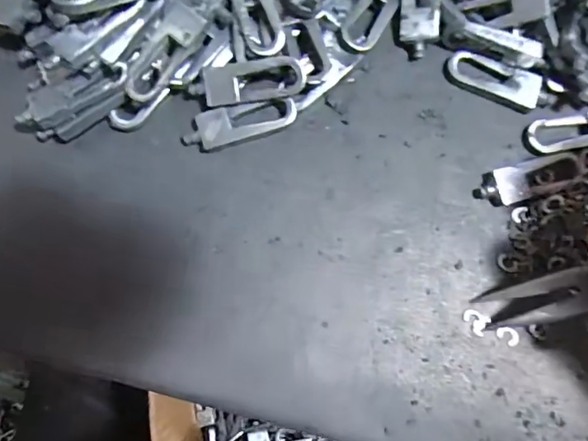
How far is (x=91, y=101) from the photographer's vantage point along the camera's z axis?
18.3 cm

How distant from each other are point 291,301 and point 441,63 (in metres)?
0.116

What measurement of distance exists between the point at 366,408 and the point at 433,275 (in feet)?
0.185

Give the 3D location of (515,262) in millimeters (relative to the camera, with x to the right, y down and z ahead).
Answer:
(87, 16, 194)

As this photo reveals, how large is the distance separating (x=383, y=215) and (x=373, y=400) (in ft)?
0.231

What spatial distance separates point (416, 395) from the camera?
7.27 inches

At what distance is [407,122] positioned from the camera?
0.663ft

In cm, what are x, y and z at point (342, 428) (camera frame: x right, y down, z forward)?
(1.8, 7.7, 18.3)

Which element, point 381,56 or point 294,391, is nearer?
point 294,391

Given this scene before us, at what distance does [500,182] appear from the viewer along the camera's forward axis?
0.647ft

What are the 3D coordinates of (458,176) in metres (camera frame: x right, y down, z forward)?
(0.066, -0.018, 0.199)

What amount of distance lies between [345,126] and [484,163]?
5.8 cm

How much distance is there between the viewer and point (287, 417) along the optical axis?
0.183m

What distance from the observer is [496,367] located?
0.188 meters

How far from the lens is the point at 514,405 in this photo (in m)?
0.186

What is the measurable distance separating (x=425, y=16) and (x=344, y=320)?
0.125 m

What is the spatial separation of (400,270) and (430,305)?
0.017 meters

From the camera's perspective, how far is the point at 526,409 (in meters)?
0.186

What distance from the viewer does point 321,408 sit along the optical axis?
18.3 centimetres
